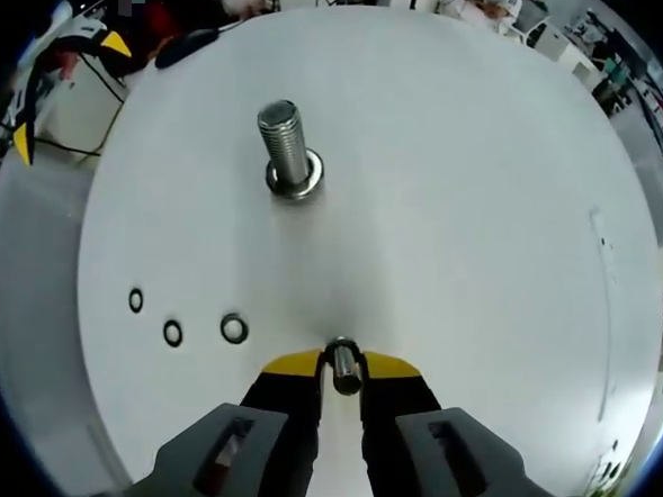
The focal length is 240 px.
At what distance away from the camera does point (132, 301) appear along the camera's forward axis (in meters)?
0.135

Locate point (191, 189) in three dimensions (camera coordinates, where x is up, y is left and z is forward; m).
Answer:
(0.045, 0.107, 0.157)

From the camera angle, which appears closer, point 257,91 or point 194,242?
point 194,242

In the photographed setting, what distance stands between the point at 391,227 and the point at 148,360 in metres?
0.200

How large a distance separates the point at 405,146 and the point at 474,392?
0.604 ft

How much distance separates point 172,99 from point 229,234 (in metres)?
0.206

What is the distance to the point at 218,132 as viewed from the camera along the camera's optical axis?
0.170 meters

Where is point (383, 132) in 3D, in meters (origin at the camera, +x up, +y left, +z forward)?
(0.090, -0.040, 0.166)

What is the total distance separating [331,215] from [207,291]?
9.4 centimetres

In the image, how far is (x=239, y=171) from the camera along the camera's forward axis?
6.26 inches

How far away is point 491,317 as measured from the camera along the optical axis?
5.14 inches

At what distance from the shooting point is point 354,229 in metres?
0.146

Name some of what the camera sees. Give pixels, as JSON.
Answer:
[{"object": "small bolt", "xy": [345, 364]}]

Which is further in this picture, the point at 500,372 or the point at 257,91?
the point at 257,91

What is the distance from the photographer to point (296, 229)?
147mm

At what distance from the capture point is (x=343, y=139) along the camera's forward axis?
16.4 cm

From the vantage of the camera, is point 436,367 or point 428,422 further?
point 436,367

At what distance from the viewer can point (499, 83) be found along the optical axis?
196 mm
